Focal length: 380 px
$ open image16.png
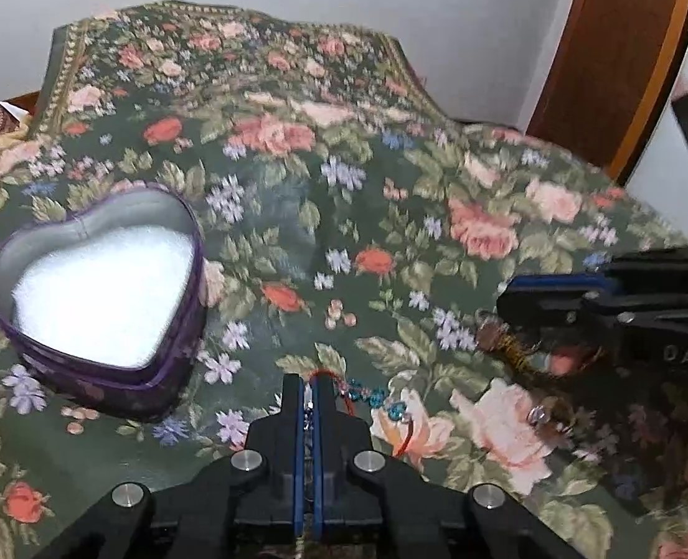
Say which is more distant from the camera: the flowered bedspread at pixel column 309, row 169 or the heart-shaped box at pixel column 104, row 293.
the flowered bedspread
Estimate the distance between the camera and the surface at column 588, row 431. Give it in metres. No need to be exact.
0.16 m
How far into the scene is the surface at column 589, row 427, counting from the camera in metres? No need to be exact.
0.16 m
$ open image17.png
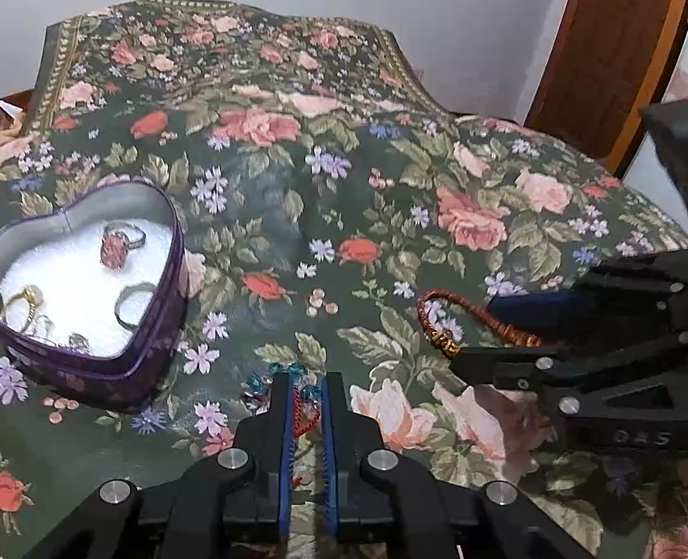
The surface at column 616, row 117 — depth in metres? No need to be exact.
1.38 m
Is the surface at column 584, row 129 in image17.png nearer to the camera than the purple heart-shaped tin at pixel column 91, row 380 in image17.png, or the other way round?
the purple heart-shaped tin at pixel column 91, row 380 in image17.png
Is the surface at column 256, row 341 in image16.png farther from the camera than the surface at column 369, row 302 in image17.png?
no
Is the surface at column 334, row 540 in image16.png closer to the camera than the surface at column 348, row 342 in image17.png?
yes
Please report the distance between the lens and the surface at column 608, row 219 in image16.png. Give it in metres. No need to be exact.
0.23 m
